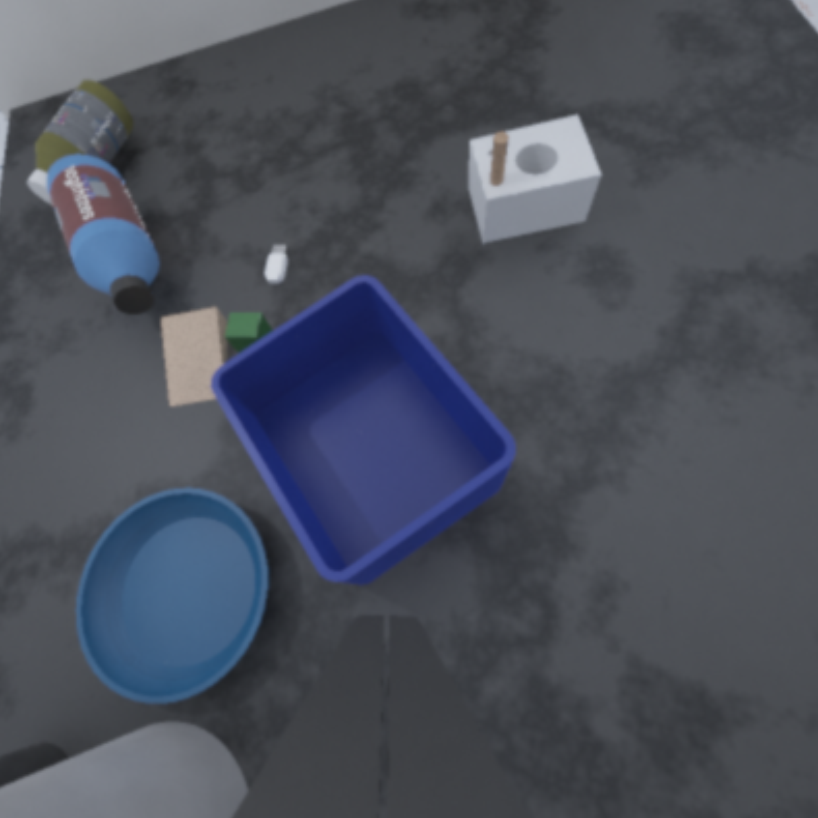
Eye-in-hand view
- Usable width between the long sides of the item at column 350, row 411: 11.8 cm
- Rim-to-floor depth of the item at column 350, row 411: 6.3 cm
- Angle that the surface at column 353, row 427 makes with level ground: 0°
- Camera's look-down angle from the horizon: 67°
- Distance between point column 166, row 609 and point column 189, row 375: 17.9 cm
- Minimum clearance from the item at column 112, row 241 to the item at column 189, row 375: 1.6 cm
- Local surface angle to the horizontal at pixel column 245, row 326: 3°
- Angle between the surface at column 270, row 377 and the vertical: 0°
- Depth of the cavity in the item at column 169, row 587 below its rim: 2.1 cm
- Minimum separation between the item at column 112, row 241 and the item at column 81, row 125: 2.3 cm
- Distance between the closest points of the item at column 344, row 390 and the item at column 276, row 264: 9.1 cm
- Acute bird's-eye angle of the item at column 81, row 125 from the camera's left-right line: 69°
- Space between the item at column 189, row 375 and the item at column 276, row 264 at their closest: 4.8 cm
